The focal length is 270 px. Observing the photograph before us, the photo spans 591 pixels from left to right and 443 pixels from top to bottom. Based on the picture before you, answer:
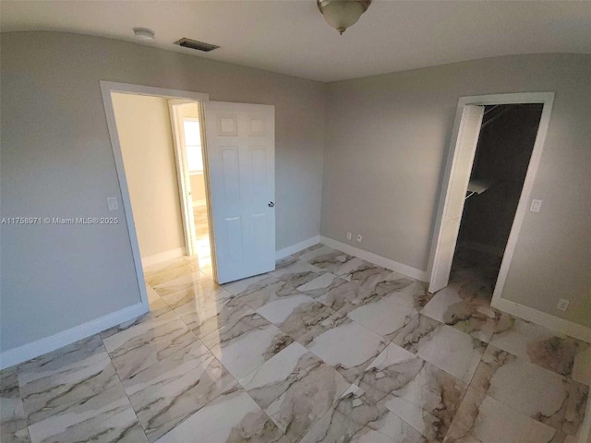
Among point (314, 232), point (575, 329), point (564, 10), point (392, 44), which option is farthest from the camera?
point (314, 232)

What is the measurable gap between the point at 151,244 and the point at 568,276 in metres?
4.60

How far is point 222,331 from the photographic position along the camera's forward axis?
98.3 inches

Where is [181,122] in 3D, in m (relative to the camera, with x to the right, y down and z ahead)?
(-1.47, -1.28, 3.42)

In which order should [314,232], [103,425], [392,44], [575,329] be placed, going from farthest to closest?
[314,232], [575,329], [392,44], [103,425]

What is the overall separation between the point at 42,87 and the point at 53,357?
82.8 inches

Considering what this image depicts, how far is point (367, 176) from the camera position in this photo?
361cm

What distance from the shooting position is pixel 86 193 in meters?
2.20

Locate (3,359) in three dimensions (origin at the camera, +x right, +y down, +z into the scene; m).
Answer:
(-2.26, 1.07, 2.06)

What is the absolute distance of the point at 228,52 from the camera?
2.35m

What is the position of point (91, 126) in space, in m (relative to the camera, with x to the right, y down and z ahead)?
(-1.63, -0.76, 2.12)

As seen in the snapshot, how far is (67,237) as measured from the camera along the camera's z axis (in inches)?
85.7

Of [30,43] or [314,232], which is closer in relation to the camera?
[30,43]

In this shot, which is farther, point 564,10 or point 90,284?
point 90,284

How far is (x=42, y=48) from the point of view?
1832mm

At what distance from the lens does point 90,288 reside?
237 cm

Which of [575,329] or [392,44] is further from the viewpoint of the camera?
[575,329]

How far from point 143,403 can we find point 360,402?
4.92ft

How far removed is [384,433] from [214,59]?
3369 mm

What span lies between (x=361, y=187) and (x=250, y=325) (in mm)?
2303

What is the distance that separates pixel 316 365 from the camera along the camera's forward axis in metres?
2.13

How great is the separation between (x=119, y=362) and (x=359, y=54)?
3.31 metres

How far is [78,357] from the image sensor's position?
2197 mm
